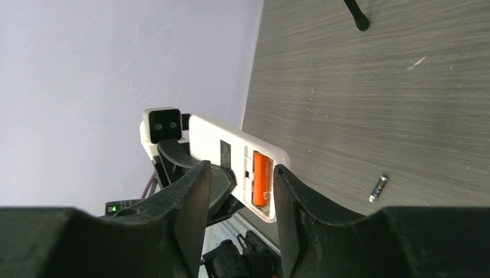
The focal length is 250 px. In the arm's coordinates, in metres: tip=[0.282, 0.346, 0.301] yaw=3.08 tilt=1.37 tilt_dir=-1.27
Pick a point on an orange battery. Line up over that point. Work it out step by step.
Orange battery: at (260, 159)
Spot straight below the gripper: (451, 189)
Offset right in the image: about -0.009 m
Offset up in the image: about 0.008 m
Image right, in the arm's axes = (cos(yaw), sin(yaw)) = (cos(3.08), sin(3.08)) = (-0.998, 0.062)
Image up, in the arm's axes = (-sin(yaw), cos(yaw)) = (-0.062, -0.998)
Move = offset right * image right + offset up * image up = -0.009 * (-0.998, 0.062) + 0.008 * (-0.062, -0.998) = (0.008, -0.009) m
New position = tip + move = (0.282, 0.346) + (0.008, -0.009) = (0.290, 0.337) m
Distance to move = sqrt(0.008^2 + (-0.009)^2) = 0.012 m
Lined up to begin with (within 0.02 m)? 0.012 < 0.02, so yes
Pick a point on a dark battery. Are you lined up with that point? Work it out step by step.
Dark battery: at (383, 179)
Spot straight below the gripper: (451, 189)
Offset right in the image: about -0.075 m
Offset up in the image: about 0.018 m
Image right, in the arm's axes = (cos(yaw), sin(yaw)) = (cos(3.08), sin(3.08)) = (-0.998, 0.062)
Image up, in the arm's axes = (-sin(yaw), cos(yaw)) = (-0.062, -0.998)
Move = offset right * image right + offset up * image up = -0.075 * (-0.998, 0.062) + 0.018 * (-0.062, -0.998) = (0.074, -0.023) m
New position = tip + move = (0.282, 0.346) + (0.074, -0.023) = (0.356, 0.323) m
Distance to move = sqrt(0.074^2 + (-0.023)^2) = 0.077 m
Lined up (within 0.02 m)? 0.077 >= 0.02, so no
